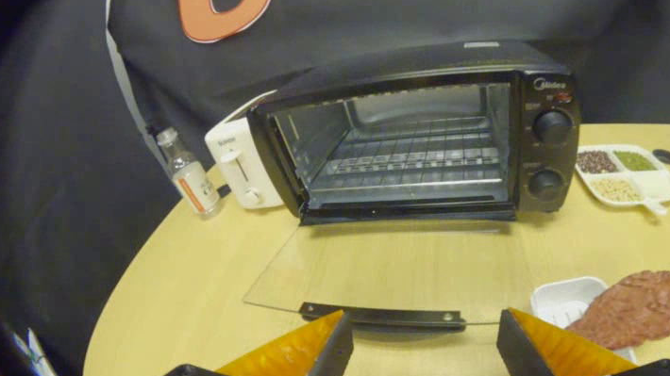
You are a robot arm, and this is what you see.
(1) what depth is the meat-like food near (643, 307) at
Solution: That's 10.7 centimeters.
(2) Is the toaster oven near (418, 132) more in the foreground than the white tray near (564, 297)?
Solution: no
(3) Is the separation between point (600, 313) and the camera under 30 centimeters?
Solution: yes
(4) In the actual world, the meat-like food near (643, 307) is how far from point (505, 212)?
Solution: I get 19.7 centimeters.
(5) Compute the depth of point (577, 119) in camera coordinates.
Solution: Around 20.2 centimeters.
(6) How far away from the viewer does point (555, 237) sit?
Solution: Depth: 26.6 centimeters.
